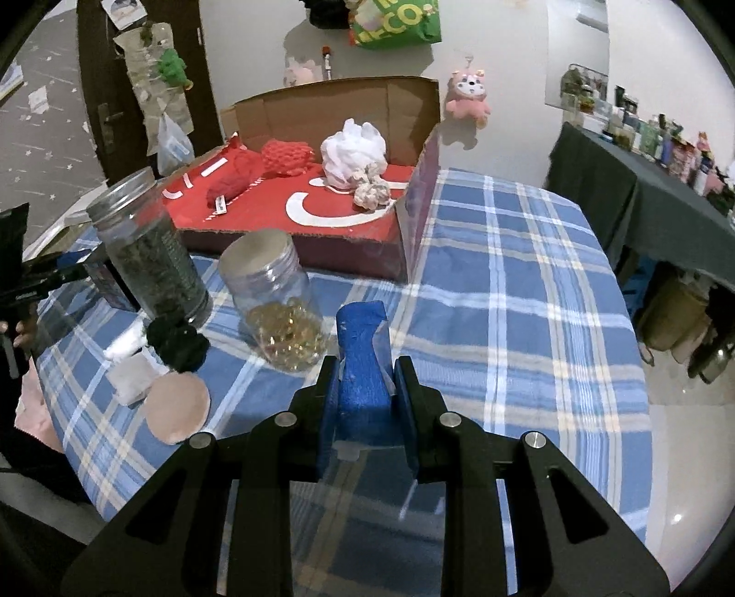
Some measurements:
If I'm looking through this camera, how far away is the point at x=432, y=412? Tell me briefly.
8.2 cm.

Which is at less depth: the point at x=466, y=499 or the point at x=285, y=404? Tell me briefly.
The point at x=466, y=499, I think.

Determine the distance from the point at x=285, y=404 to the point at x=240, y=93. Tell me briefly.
Somewhere around 171.2 cm.

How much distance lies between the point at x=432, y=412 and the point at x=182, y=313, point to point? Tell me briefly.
The distance is about 18.8 cm.

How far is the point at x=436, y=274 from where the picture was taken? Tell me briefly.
Looks like 21.9 cm.

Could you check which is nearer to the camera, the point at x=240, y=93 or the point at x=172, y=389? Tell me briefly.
It looks like the point at x=172, y=389 is nearer.

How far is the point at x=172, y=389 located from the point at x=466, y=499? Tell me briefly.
They're about 18.4 cm apart.

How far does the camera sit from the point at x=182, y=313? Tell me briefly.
Approximately 18.1 cm.

